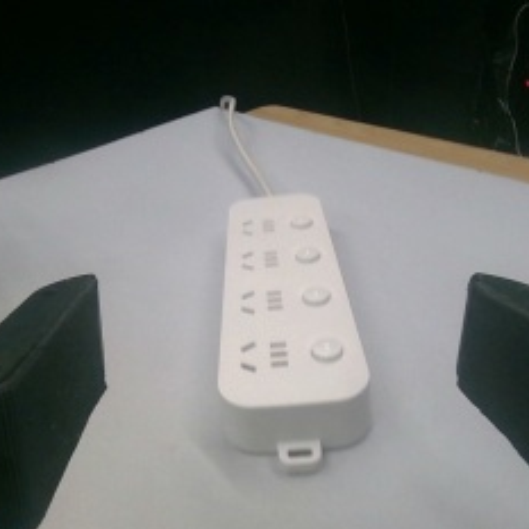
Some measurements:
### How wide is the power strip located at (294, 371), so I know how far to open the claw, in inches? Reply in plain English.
To fit around the power strip located at (294, 371), the fingers should spread 2.6 inches.

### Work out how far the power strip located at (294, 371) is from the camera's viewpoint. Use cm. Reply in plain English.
The power strip located at (294, 371) appears at a camera distance of 21.9 centimetres.

